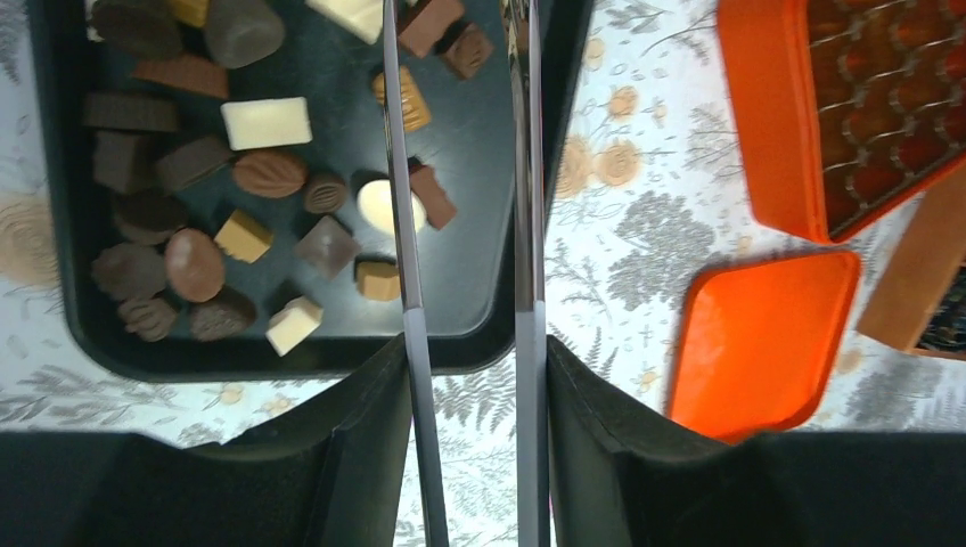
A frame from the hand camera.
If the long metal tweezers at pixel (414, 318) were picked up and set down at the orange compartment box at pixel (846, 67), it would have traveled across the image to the right.
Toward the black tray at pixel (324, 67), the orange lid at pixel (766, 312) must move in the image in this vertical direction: up.
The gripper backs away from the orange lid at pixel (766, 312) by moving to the left.
